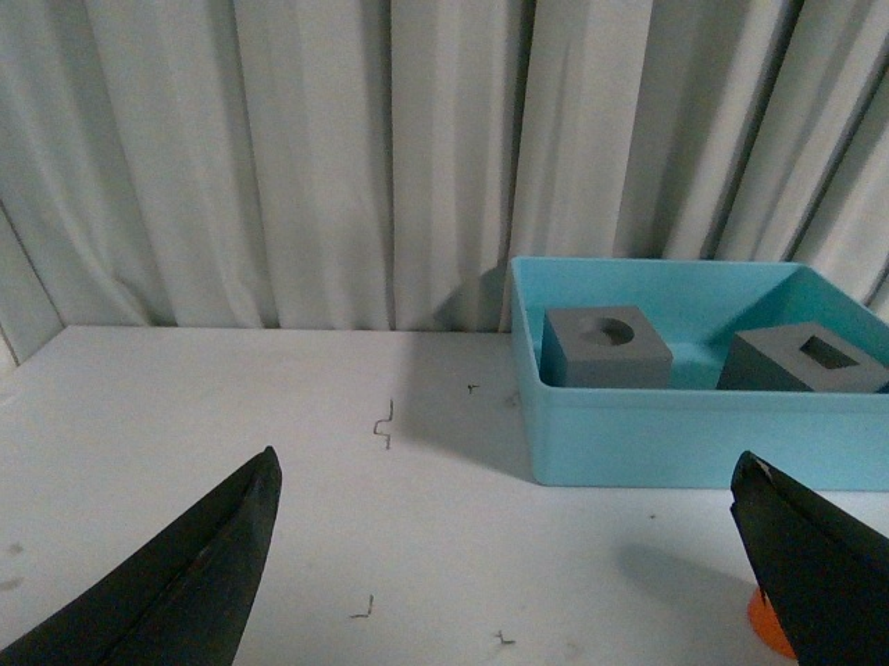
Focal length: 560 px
the round-recess gray cube distance along gripper axis = 30 centimeters
side shift to align with the round-recess gray cube = right 12 centimeters
